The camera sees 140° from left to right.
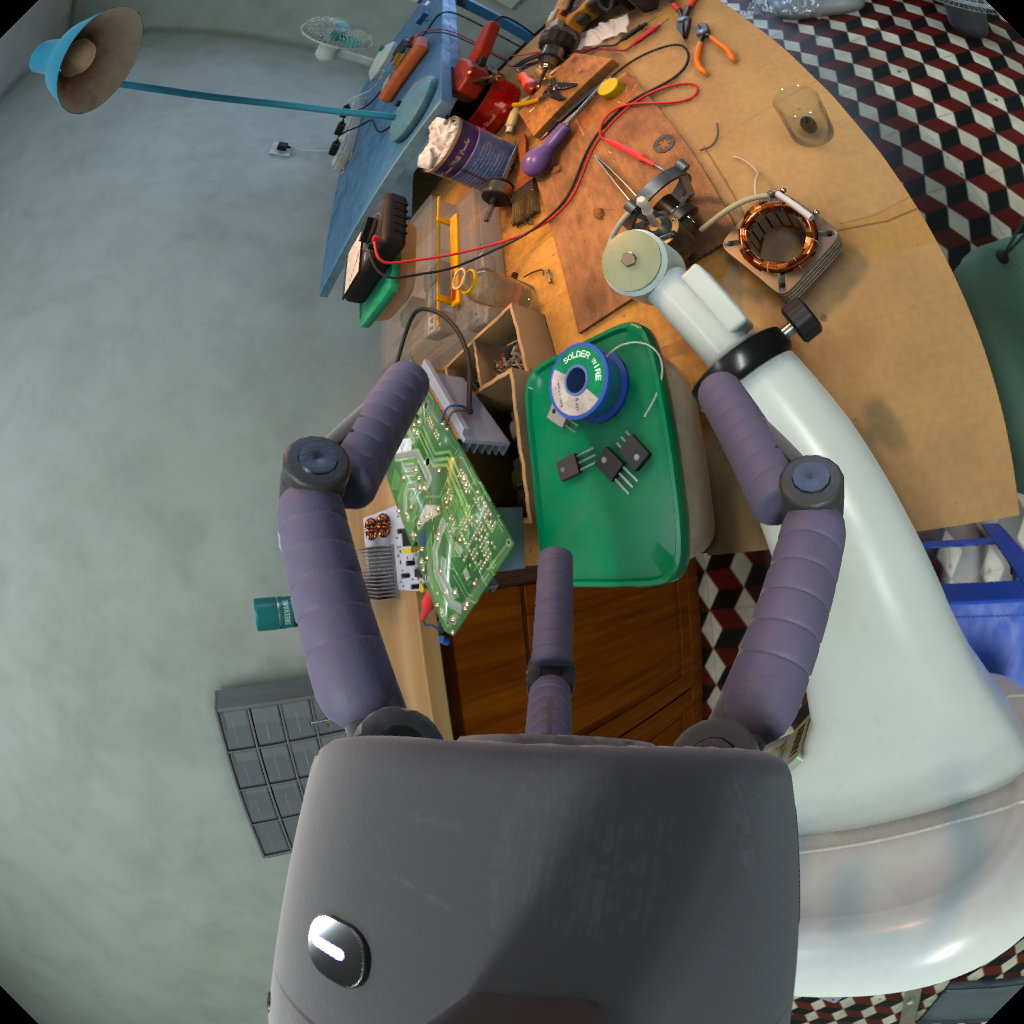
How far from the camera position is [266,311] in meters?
0.976

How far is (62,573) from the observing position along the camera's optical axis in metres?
0.573

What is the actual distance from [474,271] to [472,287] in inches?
0.77

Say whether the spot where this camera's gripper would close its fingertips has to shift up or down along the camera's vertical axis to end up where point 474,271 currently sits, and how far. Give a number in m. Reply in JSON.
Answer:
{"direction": "up", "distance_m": 0.249}

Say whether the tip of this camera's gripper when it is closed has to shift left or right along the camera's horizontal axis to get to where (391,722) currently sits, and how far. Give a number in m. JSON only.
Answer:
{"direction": "left", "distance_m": 0.033}

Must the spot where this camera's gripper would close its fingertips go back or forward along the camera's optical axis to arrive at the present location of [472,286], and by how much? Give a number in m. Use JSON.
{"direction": "forward", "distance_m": 0.285}

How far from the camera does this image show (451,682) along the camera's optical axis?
1.739 ft

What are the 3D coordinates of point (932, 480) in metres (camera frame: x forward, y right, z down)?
(0.172, 0.269, -0.020)

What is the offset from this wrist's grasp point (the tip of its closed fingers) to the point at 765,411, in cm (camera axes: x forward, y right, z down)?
(6.3, 11.9, -3.7)

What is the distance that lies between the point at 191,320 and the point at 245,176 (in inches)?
25.06

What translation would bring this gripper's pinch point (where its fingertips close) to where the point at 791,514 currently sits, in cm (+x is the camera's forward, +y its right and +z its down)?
(-6.1, 3.7, 1.7)

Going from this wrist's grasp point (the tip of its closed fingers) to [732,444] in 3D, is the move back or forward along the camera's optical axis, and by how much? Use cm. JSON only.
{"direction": "back", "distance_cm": 4.1}

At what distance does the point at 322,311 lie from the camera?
3.573ft

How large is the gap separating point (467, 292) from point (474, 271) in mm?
25

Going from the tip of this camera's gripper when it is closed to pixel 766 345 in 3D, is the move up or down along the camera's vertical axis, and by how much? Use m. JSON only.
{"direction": "up", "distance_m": 0.072}

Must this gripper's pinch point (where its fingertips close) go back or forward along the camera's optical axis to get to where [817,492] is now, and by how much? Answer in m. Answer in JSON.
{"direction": "back", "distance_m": 0.065}

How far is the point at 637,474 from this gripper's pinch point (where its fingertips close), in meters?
0.157

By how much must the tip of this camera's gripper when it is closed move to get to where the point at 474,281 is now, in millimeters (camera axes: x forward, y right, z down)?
(282, -56, -235)

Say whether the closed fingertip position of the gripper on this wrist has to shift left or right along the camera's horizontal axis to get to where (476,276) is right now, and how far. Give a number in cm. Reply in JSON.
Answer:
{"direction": "left", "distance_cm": 5.4}

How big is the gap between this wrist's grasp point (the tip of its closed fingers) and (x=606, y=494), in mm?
171
